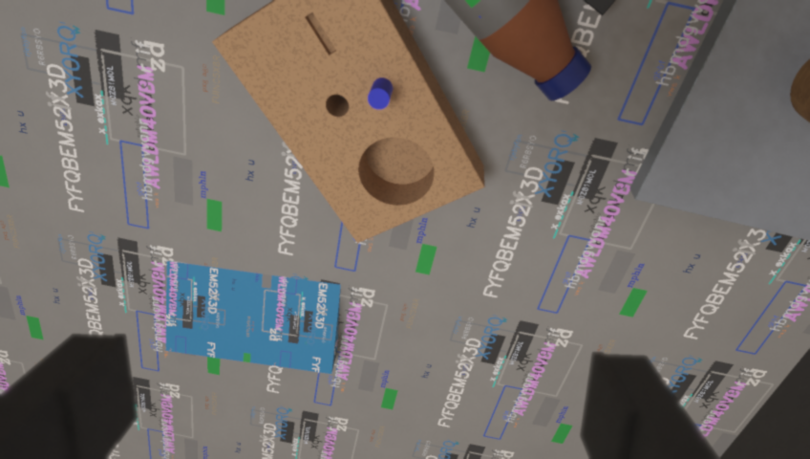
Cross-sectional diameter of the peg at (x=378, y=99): 1.2 cm
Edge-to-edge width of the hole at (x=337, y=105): 1.4 cm
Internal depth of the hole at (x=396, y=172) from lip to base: 2.9 cm
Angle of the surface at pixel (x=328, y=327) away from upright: 72°
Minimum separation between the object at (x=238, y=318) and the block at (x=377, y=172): 6.6 cm
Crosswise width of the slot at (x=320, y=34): 0.6 cm
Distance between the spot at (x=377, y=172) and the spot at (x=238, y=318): 18.0 cm
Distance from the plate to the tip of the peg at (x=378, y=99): 1.9 cm
